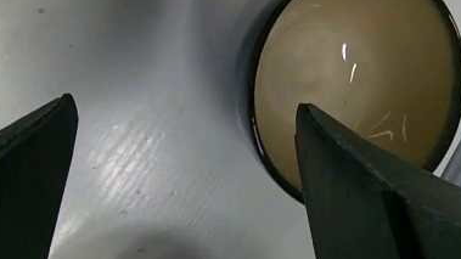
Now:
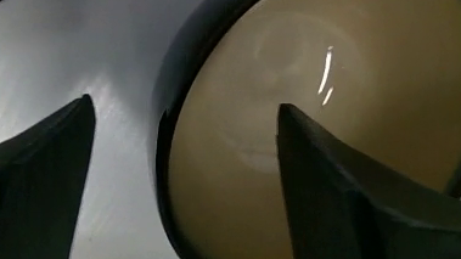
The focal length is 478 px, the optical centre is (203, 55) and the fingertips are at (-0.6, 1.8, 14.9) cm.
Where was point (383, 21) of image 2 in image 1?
[386, 23]
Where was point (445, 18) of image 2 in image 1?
[424, 17]
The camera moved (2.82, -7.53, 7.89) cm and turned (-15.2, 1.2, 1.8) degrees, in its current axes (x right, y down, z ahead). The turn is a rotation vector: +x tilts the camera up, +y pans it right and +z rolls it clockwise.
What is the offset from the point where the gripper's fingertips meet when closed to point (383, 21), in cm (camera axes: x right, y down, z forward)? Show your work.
In image 1: (386, 23)
Lens distortion: small
Corrected for the turn = (386, 23) rotated by (15.2, -1.2, -1.8) degrees = (381, -115)
Disparity in y = -115 − 21 = -136 px
Pixels from centre = -115 − 55 = -170 px
Depth = (focal length × move down − pixels from centre × move ahead) / disparity = (478 × (-7.53) − (-170) × 7.89) / (-136) = (-3599.34 − (-1341.3)) / (-136) = -2258.04 / (-136) = 16.6 cm
Right of the camera = (x − centre x) × depth / focal length = (383 − 203) × 16.6 / 478 = 6.3 cm
Down from the camera = (y − centre y) × depth / focal length = (21 − 55) × 16.6 / 478 = -1.2 cm
From the fingertips = (right, down, depth) − fingertips = (6.3, -1.2, 16.6) − (-0.6, 1.8, 14.9) = (6.9, -3.0, 1.7) cm
Between the fingers? no
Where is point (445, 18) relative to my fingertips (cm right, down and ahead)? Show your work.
In image 1: (424, 17)
Lens distortion: small
Corrected for the turn = (424, 17) rotated by (15.2, -1.2, -1.8) degrees = (421, -123)
Disparity in y = -123 − 18 = -141 px
Pixels from centre = -123 − 55 = -178 px
Depth = (focal length × move down − pixels from centre × move ahead) / disparity = (478 × (-7.53) − (-178) × 7.89) / (-141) = (-3599.34 − (-1404.42)) / (-141) = -2194.92 / (-141) = 15.6 cm
Right of the camera = (x − centre x) × depth / focal length = (445 − 203) × 15.6 / 478 = 7.9 cm
Down from the camera = (y − centre y) × depth / focal length = (18 − 55) × 15.6 / 478 = -1.2 cm
From the fingertips = (right, down, depth) − fingertips = (7.9, -1.2, 15.6) − (-0.6, 1.8, 14.9) = (8.5, -3.0, 0.7) cm
Between the fingers? no
